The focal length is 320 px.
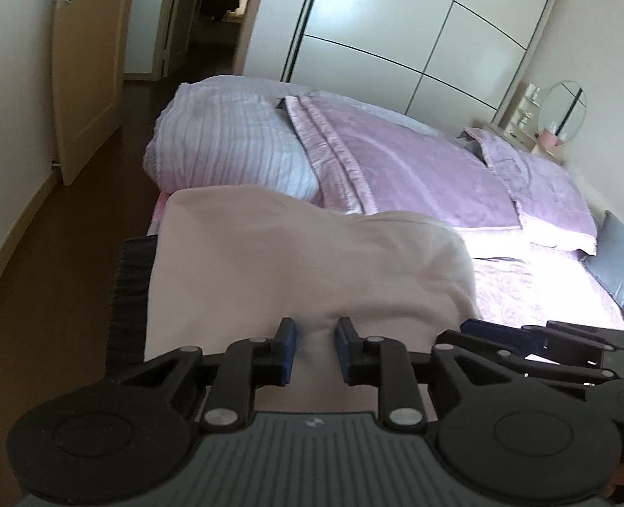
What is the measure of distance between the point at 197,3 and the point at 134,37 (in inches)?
42.77

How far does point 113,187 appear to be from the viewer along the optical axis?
1298mm

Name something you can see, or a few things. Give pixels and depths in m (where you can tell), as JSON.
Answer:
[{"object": "cream fleece garment", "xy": [303, 268]}, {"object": "bed", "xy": [544, 293], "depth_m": 0.762}, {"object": "black garment", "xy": [128, 293]}]

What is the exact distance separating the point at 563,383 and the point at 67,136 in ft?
5.656

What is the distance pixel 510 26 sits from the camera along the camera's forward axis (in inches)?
62.56

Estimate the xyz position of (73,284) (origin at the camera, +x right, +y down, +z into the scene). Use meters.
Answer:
(-0.873, 0.115, 0.901)

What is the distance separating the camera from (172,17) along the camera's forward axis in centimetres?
217.5

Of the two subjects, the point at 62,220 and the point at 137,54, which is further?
the point at 137,54

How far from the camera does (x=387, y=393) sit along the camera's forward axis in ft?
0.227

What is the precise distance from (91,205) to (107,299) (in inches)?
21.66

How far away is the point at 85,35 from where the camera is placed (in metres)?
0.913

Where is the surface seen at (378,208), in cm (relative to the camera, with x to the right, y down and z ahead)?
(12.0, -8.2, 55.3)

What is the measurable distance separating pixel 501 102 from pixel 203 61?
324.3 cm

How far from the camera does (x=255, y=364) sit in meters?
0.093

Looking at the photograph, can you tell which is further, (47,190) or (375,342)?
(47,190)

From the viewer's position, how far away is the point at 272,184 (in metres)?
0.591

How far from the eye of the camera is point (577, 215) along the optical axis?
3.122 feet

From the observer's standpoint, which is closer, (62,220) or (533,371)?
(533,371)
